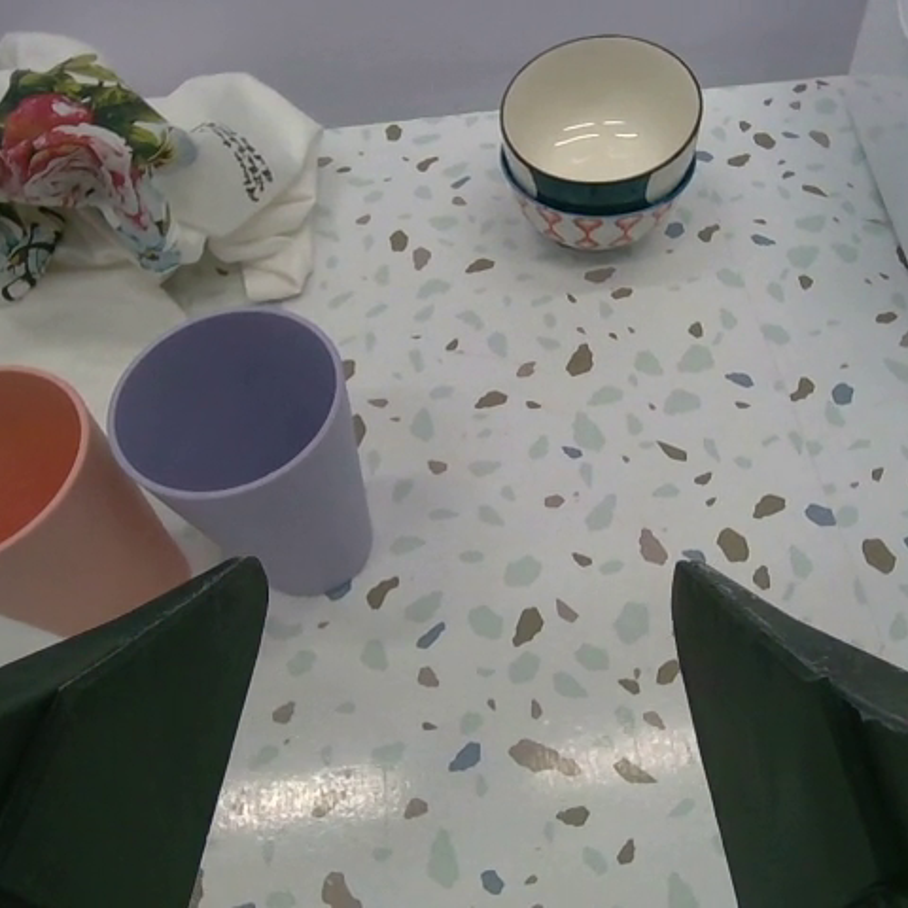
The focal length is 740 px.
### Distance check: which is farther from the gripper's fingertips, the small bowl near (602, 112) or the orange cup near (10, 430)?
small bowl

### With the purple cup near (227, 415) as the fixed target, is the small bowl near (602, 112) moved down or up in the image?
down

### Is advancing the gripper 30 cm enough to take its fingertips past the purple cup near (227, 415)? (yes/no)
Yes

### The orange cup near (10, 430) is the destination. Which way should the purple cup near (227, 415) be pushed: left or right?
left

